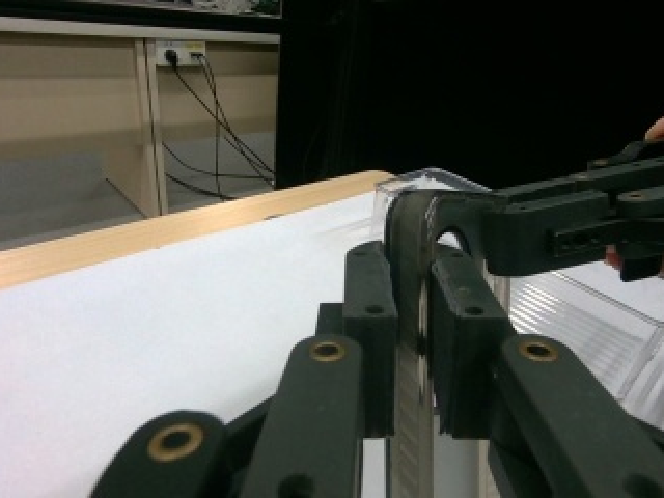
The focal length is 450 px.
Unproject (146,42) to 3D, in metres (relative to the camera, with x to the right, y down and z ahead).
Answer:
(-0.594, -0.666, 1.493)

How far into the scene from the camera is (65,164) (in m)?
2.24

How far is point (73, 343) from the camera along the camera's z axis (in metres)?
0.31

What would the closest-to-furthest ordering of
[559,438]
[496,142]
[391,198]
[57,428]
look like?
[559,438], [57,428], [391,198], [496,142]

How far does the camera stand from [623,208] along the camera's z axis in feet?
0.45

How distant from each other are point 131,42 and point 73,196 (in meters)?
0.81

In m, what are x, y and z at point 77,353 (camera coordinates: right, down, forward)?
(-0.165, 0.068, 0.306)

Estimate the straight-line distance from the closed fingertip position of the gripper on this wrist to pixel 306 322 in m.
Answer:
0.25

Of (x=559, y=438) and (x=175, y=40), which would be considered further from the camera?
(x=175, y=40)

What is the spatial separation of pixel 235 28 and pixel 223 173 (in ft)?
2.78

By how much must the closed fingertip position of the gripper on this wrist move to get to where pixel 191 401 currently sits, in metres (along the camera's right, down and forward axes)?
(-0.103, 0.085, 0.167)

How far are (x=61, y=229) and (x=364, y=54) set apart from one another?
127.2 cm

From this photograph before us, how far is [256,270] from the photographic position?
1.344ft

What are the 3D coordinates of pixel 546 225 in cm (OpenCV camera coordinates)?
(6.9, -0.8, 14.0)

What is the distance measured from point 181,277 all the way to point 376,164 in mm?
1201

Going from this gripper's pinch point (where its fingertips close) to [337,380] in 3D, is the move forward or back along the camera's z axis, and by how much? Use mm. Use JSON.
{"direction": "back", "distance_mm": 58}

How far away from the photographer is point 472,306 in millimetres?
68

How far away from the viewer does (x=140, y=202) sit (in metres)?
1.87

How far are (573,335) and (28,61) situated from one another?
157.2 centimetres

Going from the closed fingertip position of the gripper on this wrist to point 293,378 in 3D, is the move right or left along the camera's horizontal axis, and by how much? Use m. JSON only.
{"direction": "left", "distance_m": 0.023}

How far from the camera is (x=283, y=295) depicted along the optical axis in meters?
0.38

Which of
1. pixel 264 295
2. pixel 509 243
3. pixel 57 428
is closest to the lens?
pixel 509 243

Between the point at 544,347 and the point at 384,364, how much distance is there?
0.02 metres

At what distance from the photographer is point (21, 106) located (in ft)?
4.55

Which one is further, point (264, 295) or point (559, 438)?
point (264, 295)

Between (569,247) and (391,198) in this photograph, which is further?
(391,198)

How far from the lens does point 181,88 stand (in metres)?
1.61
